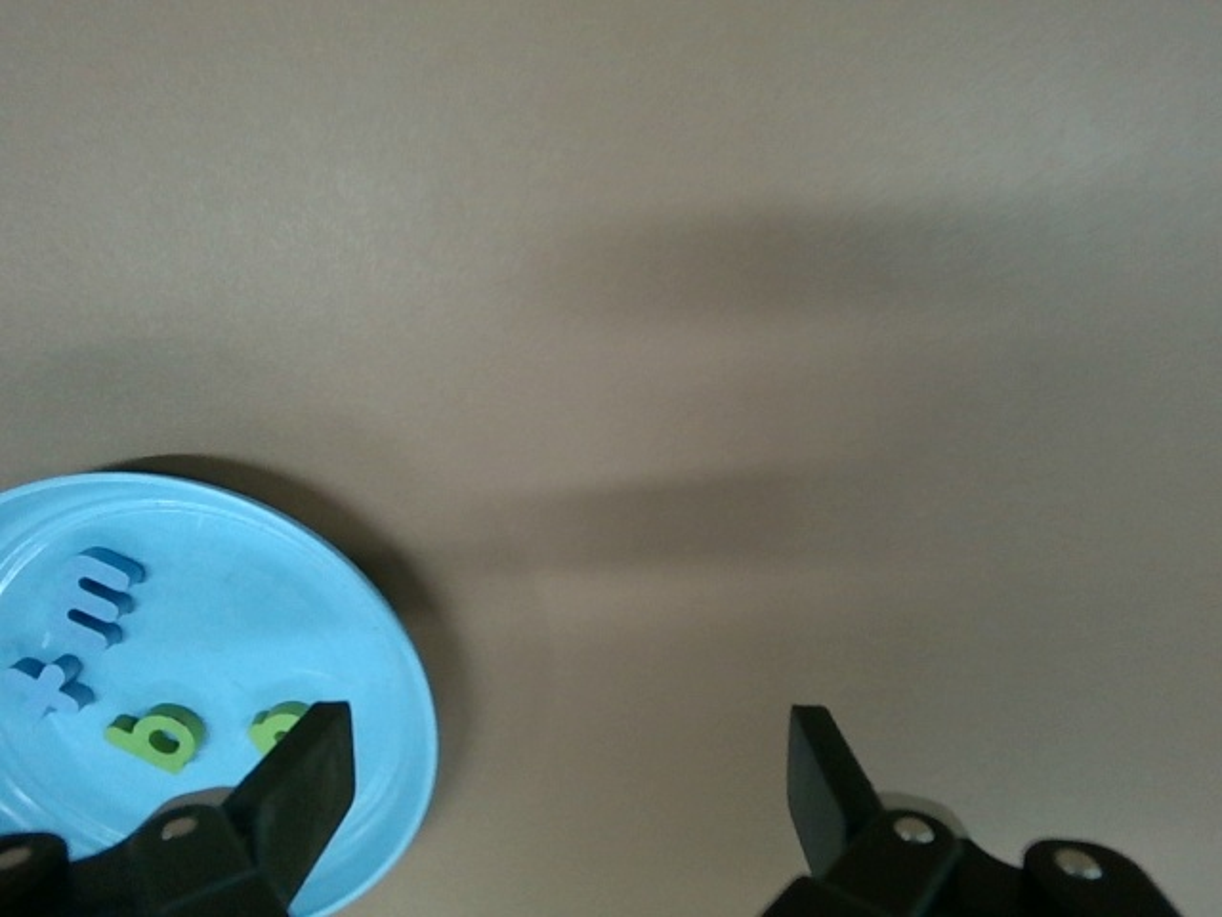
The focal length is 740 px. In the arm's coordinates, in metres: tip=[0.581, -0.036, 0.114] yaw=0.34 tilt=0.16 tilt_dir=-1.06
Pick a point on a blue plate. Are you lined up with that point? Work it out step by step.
Blue plate: at (371, 755)
Spot straight below the gripper: (580, 552)
Error right in the picture: about -0.087 m
Error up in the picture: about -0.084 m
Picture right, in the arm's axes = (cos(yaw), sin(yaw)) = (cos(0.34), sin(0.34)) = (0.943, 0.333)
Picture up, in the arm's axes = (-sin(yaw), cos(yaw)) = (-0.333, 0.943)
Move = error right * picture right + error up * picture up = -0.087 * (0.943, 0.333) + (-0.084) * (-0.333, 0.943) = (-0.054, -0.108) m
New position = tip + move = (0.581, -0.036) + (-0.054, -0.108) = (0.527, -0.144) m
Length of the move = sqrt((-0.054)^2 + (-0.108)^2) = 0.121 m
Lined up (within 0.02 m)? 0.121 >= 0.02, so no
